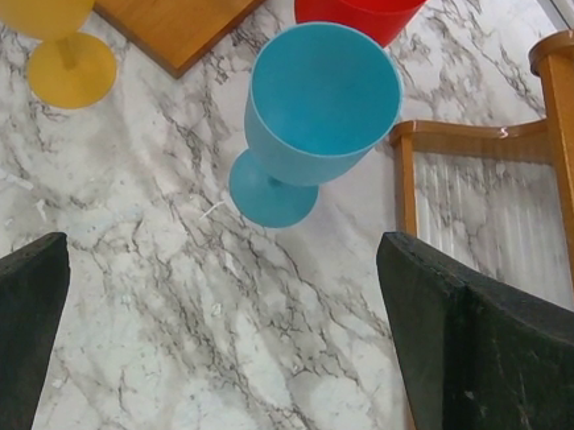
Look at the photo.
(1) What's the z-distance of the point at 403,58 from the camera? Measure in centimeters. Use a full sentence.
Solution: Relative to the camera, the point at 403,58 sits at a depth of 49.4 cm.
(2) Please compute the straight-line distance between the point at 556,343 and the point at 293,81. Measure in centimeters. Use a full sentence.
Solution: The real-world distance between the point at 556,343 and the point at 293,81 is approximately 26.8 cm.
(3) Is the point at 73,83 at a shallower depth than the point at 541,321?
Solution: no
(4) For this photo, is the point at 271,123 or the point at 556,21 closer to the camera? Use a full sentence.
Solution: Of the point at 271,123 and the point at 556,21, the lower depth value goes to the point at 271,123.
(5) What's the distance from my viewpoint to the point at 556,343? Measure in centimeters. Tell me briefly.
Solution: The point at 556,343 sits 7.2 cm from the camera.
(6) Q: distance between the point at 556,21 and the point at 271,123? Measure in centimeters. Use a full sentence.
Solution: A straight line from the point at 556,21 to the point at 271,123 would be 38.4 cm long.
